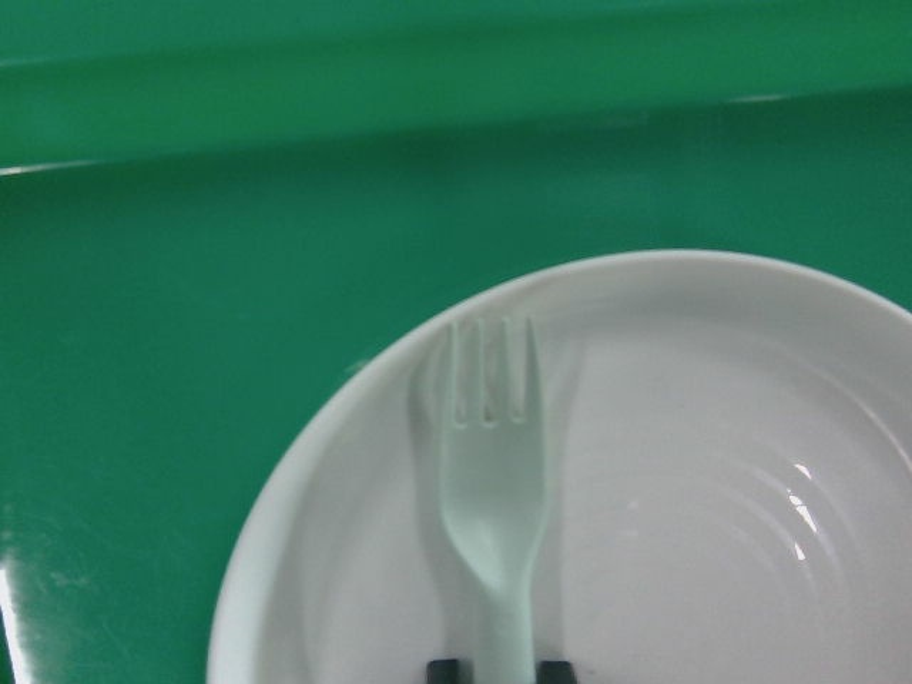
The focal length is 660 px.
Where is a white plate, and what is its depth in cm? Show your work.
Position in the image: (730, 540)
Opposite edges: (560, 268), (560, 656)
Size in pixels = 656 - 268 = 388 px
Real size: about 8.4 cm
Distance = focal length * real size / size in pixels = 660 * 8.4 / 388 = 14.3 cm
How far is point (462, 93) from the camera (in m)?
0.131
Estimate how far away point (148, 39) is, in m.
0.108
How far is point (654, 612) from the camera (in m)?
0.146
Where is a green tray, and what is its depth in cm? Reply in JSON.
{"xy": [299, 117], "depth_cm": 13.2}
